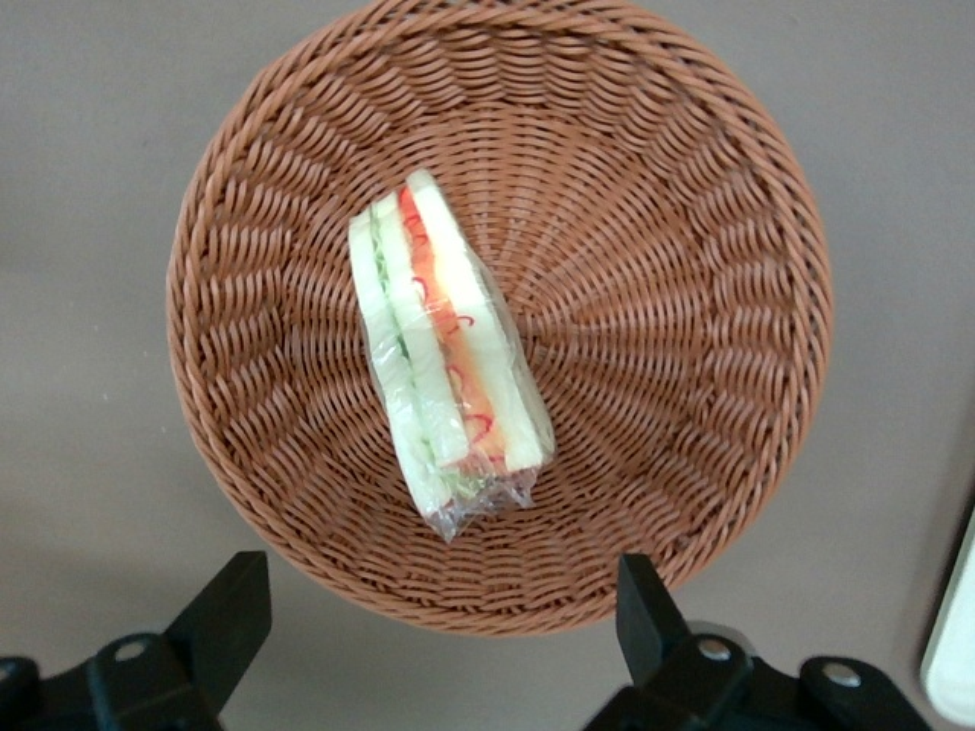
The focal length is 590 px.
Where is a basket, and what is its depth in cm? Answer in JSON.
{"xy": [716, 274], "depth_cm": 28.9}
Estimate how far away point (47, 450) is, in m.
0.34
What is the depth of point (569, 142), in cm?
28.0
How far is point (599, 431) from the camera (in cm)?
31.2
